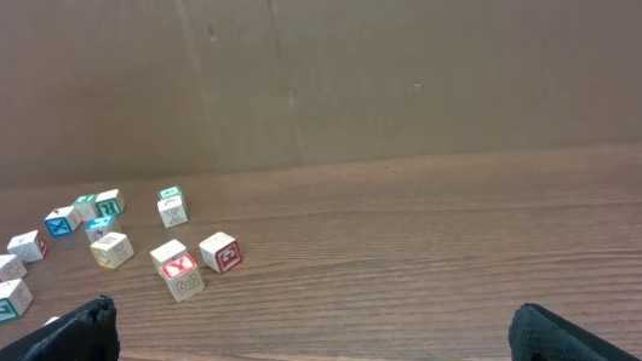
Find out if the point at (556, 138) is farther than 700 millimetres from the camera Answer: no
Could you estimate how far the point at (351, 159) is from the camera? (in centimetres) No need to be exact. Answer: roughly 64 centimetres
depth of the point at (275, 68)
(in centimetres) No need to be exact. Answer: roughly 59 centimetres
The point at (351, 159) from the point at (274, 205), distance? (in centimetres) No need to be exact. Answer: roughly 16 centimetres
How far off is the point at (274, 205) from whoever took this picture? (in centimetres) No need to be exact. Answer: roughly 54 centimetres
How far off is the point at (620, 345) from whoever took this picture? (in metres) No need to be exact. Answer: roughly 0.27 metres
